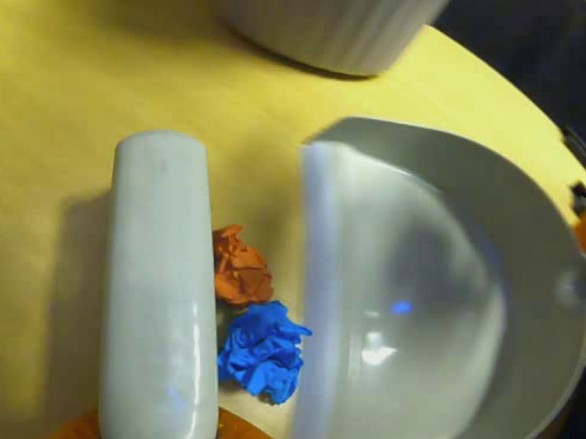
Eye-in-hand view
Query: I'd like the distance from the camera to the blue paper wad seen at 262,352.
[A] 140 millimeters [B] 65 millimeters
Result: [A]
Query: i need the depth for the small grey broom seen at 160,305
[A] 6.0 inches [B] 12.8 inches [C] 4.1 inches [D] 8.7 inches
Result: [C]
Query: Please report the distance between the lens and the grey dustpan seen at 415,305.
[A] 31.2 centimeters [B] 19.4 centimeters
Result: [B]
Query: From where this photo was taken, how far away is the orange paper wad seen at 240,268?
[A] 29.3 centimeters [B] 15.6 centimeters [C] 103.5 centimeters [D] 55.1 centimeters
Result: [B]
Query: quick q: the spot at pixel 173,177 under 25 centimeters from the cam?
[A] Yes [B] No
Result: [A]
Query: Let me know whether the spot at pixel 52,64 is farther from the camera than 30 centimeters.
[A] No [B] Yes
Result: [A]
